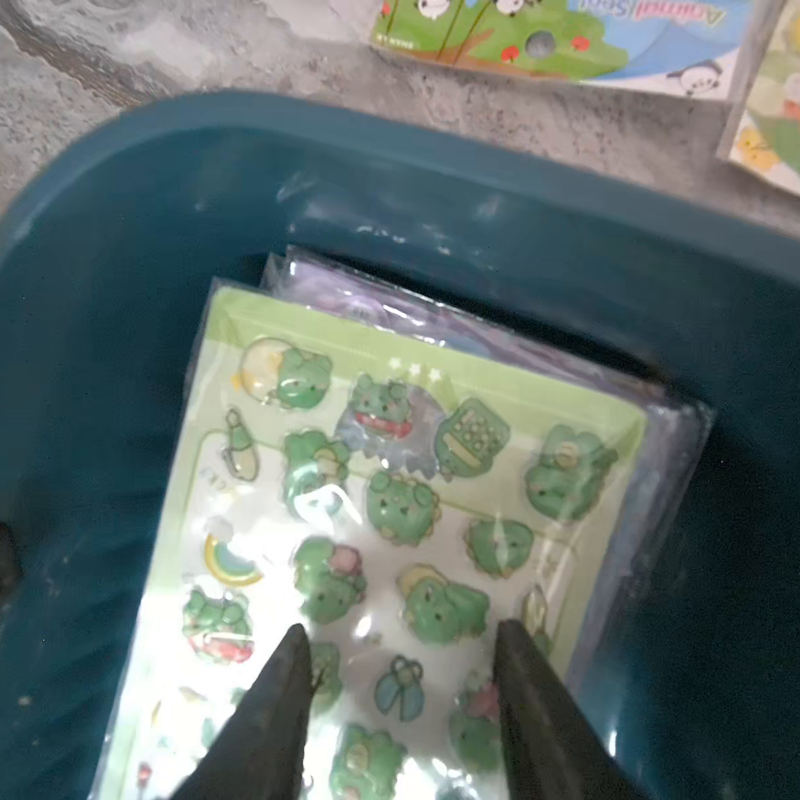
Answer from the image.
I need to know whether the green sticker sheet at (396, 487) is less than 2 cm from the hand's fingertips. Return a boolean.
false
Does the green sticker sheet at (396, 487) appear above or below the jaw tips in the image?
above
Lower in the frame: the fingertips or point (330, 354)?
the fingertips
